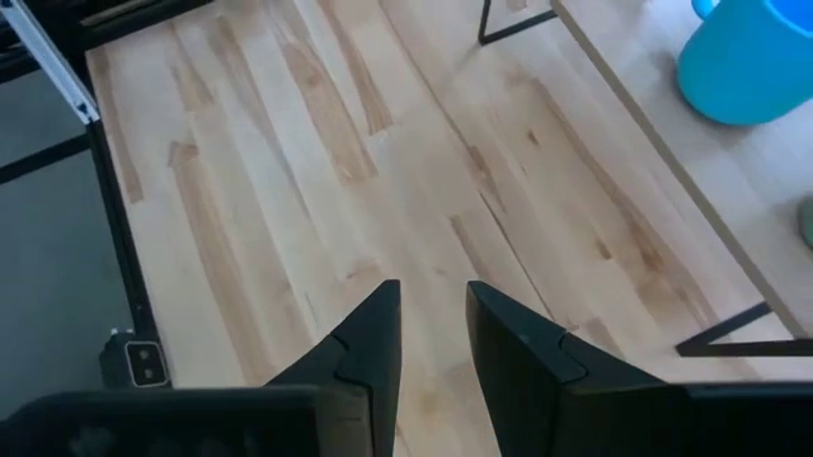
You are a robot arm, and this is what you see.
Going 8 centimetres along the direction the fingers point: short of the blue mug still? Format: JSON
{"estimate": true}

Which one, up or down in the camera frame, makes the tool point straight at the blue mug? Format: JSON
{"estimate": "up"}

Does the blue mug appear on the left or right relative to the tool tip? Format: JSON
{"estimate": "right"}

